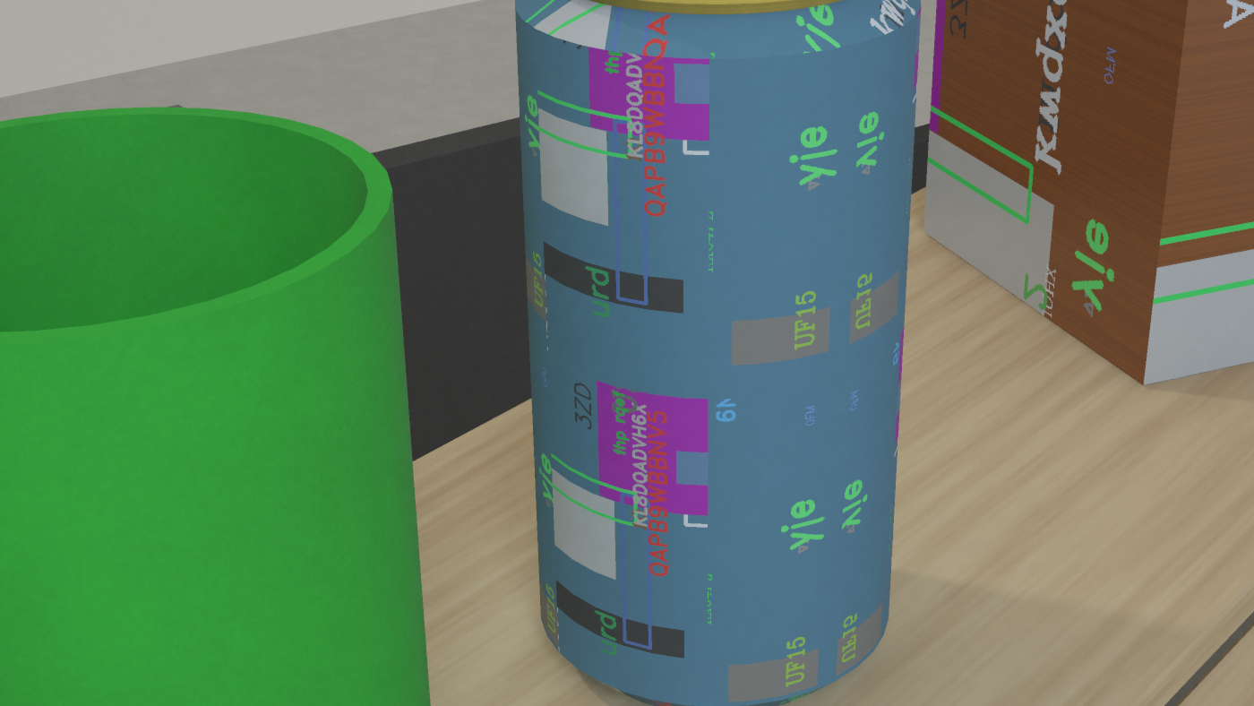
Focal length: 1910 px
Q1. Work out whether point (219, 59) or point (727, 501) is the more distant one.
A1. point (219, 59)

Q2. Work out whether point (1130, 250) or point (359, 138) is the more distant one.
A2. point (359, 138)

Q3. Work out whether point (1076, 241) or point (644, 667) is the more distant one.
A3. point (1076, 241)

